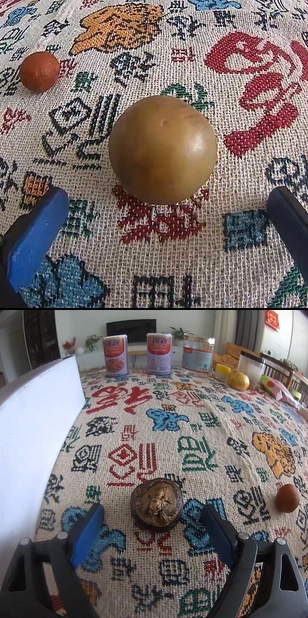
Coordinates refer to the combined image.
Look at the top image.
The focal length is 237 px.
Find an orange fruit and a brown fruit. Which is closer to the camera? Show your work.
Orange fruit: pixel (39, 72), depth ≈ 14.6 cm
Brown fruit: pixel (163, 150), depth ≈ 8.6 cm
Compare the depths: 8.6 < 14.6
Closer: brown fruit
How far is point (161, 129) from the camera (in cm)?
8.7
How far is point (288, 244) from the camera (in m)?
0.08
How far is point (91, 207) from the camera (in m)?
0.11
